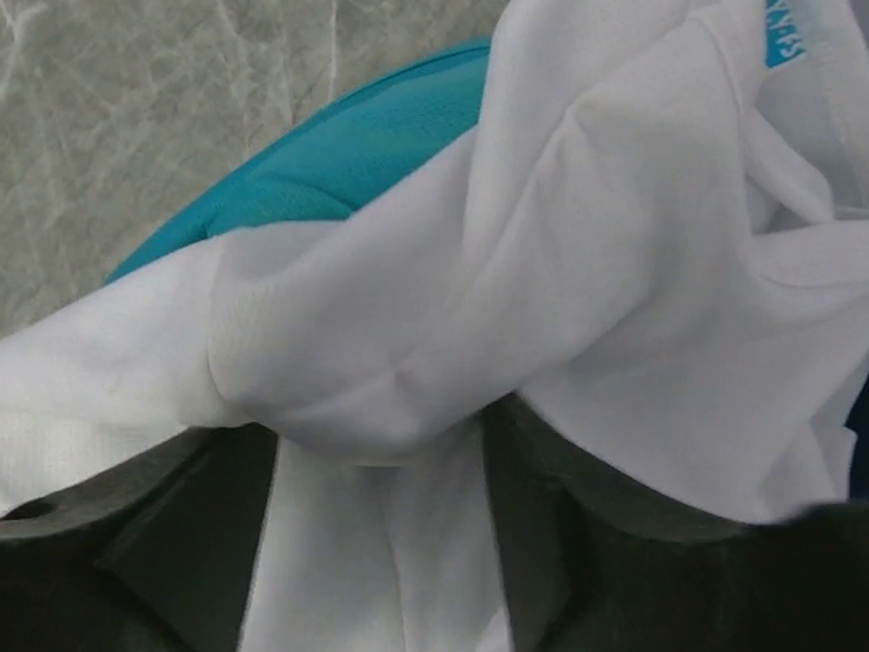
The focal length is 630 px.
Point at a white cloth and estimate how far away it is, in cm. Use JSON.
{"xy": [654, 250], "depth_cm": 13.6}
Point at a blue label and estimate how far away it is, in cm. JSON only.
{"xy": [786, 45], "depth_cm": 15.7}
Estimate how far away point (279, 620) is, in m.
0.155
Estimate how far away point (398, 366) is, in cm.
12.7
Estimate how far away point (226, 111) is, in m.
0.311
